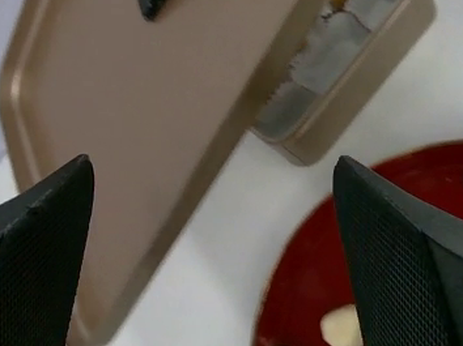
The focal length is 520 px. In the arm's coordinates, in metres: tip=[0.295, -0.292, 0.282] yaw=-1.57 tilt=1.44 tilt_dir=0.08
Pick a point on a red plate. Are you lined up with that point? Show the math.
Red plate: pixel (309, 285)
Where the gripper would land if lowered straight down: (420, 309)
Offset right in the picture ≈ -0.076 m
Offset up in the picture ≈ 0.024 m
Picture right, in the arm's axes = (cos(yaw), sin(yaw)) = (cos(-1.57), sin(-1.57)) = (0.001, -1.000)
Picture up, in the arm's axes = (-sin(yaw), cos(yaw)) = (1.000, 0.001)
Move = offset right · picture right + offset up · picture up = -0.076 · (0.001, -1.000) + 0.024 · (1.000, 0.001) = (0.024, 0.076) m
Target = tip + move = (0.295, -0.292) + (0.024, 0.076) = (0.319, -0.216) m
Distance to move = √(0.024² + 0.076²) = 0.080 m
Lined up (within 0.02 m)? 0.080 ≥ 0.02, so no
